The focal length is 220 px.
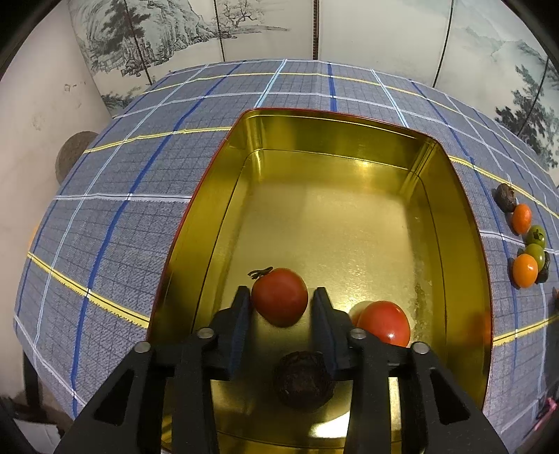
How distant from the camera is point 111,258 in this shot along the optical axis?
149 mm

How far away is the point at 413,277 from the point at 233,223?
0.14 metres

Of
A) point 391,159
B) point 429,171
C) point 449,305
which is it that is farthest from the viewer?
point 391,159

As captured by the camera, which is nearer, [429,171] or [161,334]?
[161,334]

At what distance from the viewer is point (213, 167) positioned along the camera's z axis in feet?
0.41

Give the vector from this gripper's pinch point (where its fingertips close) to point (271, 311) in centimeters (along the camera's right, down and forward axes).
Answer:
(-0.4, 0.3, -2.8)

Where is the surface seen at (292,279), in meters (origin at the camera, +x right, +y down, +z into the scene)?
(0.006, 0.022, 0.108)

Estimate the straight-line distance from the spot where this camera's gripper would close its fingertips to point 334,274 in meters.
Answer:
0.04

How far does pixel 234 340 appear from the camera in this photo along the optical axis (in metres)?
0.07

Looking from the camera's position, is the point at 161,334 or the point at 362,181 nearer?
the point at 161,334

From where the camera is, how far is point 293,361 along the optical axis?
9.5cm

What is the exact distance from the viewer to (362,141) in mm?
167

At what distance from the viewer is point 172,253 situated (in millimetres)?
94

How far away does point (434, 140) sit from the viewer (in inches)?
5.32

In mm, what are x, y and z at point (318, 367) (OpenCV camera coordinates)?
(19, 65, 90)

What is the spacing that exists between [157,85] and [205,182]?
0.50 metres

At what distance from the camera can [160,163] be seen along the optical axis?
0.20 m

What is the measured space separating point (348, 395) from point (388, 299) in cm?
6.8

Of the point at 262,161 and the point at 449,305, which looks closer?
the point at 449,305

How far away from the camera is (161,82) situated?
382 millimetres

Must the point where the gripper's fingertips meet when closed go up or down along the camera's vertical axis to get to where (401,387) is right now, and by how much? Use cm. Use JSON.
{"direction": "down", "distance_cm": 2.1}

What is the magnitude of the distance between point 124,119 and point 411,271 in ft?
1.63

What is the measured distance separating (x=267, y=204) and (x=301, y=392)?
0.13 meters

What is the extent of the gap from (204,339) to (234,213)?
10.7 cm

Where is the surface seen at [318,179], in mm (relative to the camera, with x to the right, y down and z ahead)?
(33, -48, 176)

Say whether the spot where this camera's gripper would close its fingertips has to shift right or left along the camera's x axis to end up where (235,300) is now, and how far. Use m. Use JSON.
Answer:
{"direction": "left", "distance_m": 0.022}

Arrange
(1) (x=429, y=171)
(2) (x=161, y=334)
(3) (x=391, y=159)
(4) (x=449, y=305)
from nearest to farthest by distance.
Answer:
1. (2) (x=161, y=334)
2. (4) (x=449, y=305)
3. (1) (x=429, y=171)
4. (3) (x=391, y=159)
